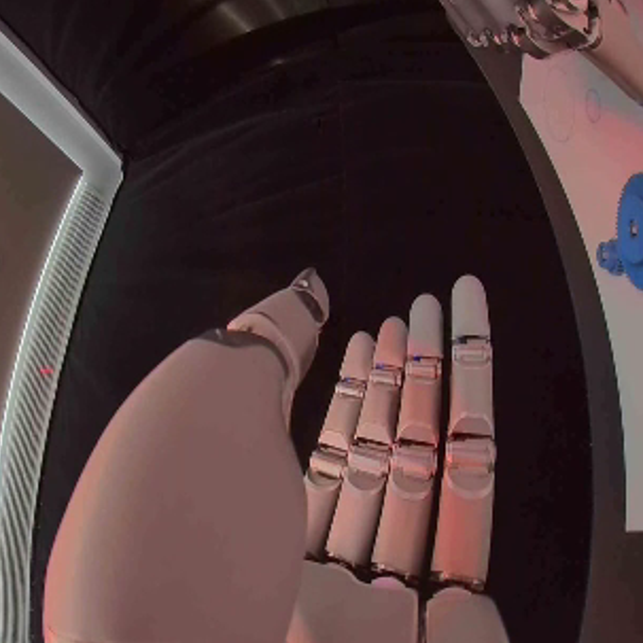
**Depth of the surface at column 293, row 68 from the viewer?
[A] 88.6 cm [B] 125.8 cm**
B

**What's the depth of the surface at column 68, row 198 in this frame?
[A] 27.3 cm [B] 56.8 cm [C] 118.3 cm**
C

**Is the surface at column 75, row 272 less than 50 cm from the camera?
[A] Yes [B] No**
B

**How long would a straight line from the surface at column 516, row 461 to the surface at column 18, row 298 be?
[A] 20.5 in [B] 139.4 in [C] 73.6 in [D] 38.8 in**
C

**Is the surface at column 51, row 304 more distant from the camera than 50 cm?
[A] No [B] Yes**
B

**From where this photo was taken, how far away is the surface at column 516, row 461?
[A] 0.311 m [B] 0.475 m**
B

